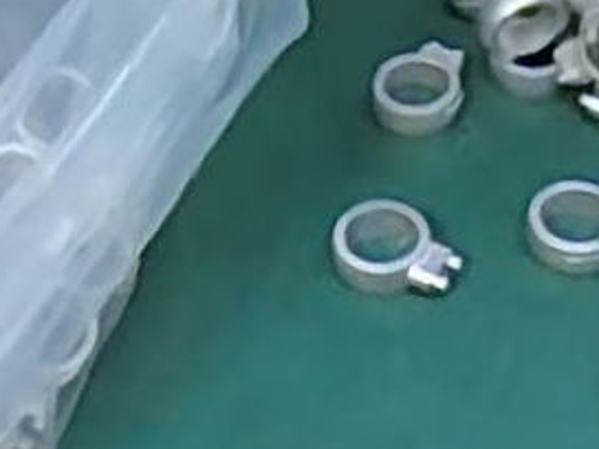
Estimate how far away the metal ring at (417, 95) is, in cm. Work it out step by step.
Endpoints: (425, 43), (425, 136)
True span ≈ 2.7 cm
Span in pixels = 136 - 43 = 93 px
Focal length ≈ 1570 px
Depth = focal length × true span / span in pixels = 1570 × 2.7 / 93 = 45.6 cm
